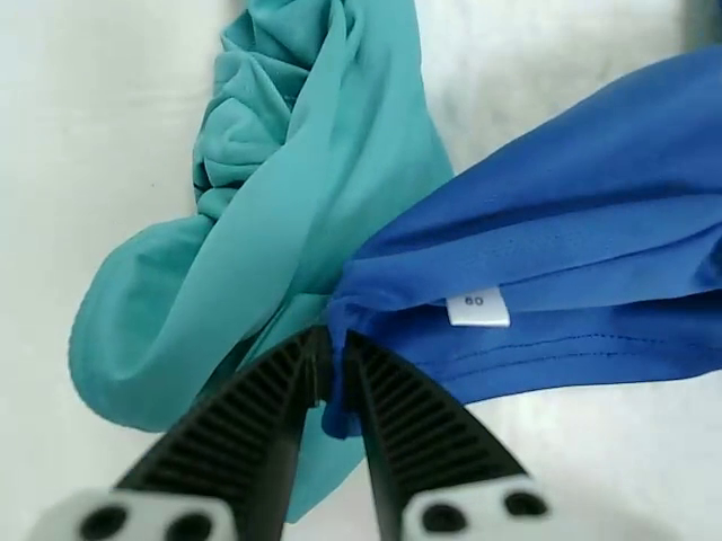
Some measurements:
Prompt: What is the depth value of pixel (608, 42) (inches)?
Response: 7.0 inches

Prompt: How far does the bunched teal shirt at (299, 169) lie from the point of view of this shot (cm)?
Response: 14.0 centimeters

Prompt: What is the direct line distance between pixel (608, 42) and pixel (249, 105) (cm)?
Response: 12.5 centimeters

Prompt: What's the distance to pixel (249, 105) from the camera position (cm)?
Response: 16.8 centimeters

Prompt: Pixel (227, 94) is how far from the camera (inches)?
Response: 7.0 inches

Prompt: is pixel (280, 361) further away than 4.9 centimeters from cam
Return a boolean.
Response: True

